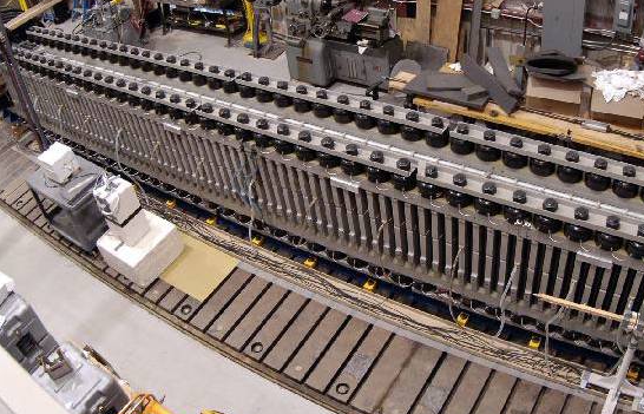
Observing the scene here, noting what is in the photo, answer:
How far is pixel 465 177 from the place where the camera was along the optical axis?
15.8ft

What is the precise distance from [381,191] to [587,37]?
15.2 feet

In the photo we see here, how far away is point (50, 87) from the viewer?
7.73 m

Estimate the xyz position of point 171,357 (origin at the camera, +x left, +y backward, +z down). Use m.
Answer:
(1.21, -5.57, 1.21)

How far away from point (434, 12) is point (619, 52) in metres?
2.58

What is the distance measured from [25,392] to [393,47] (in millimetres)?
7665

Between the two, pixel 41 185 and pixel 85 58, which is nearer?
pixel 41 185

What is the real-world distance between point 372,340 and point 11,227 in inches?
165

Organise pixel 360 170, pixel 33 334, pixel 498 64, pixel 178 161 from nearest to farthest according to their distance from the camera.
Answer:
pixel 33 334
pixel 360 170
pixel 178 161
pixel 498 64

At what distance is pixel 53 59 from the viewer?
7471mm

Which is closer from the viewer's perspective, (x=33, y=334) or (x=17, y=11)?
(x=33, y=334)

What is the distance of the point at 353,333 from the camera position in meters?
5.42

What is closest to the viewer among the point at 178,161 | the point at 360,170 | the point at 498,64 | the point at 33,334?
the point at 33,334

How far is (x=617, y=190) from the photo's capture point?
469 cm

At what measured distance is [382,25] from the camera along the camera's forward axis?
29.4 feet

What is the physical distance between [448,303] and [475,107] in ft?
9.90

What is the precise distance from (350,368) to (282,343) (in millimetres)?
607

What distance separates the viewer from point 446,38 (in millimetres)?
9328

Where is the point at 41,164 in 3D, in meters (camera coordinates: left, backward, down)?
(2.48, -6.10, -0.38)

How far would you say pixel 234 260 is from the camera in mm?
6184

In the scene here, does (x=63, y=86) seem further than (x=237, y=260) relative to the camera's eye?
Yes

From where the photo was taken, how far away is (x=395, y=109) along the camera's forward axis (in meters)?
5.61

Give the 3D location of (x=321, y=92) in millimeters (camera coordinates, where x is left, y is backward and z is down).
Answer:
(2, -5928, -1010)
